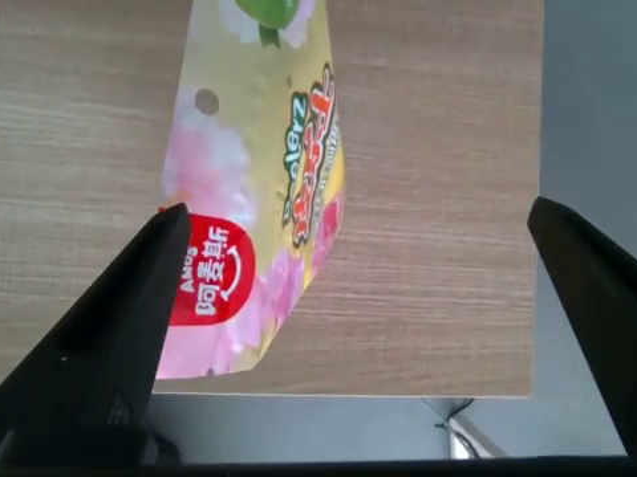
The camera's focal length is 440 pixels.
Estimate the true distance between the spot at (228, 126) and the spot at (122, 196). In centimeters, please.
21.0 cm.
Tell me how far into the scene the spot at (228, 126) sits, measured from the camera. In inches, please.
5.6 in.
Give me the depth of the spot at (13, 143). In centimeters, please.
31.1 cm.
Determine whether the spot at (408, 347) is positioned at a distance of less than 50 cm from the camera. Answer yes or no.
Yes.
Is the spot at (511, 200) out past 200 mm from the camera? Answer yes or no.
Yes.
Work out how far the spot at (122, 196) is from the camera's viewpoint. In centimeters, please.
32.0 cm.
